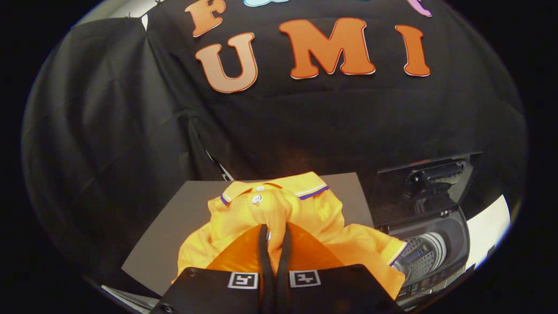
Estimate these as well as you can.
What distance is the spot at (168,241) from the camera at? -> It's about 22.6 cm away.
What distance is the spot at (197,80) from the camera at? -> It's about 80.1 cm away.
What distance is the spot at (387,133) from the camera at? -> It's about 77.6 cm away.
What distance is the spot at (327,92) from the camera at? -> It's about 73.3 cm away.
What distance is the spot at (338,54) from the camera at? -> It's about 61.0 cm away.
What distance is the spot at (285,270) from the camera at? -> It's about 7.6 cm away.
Give me the range from the camera to the spot at (271,235). -> That's 12.0 cm.
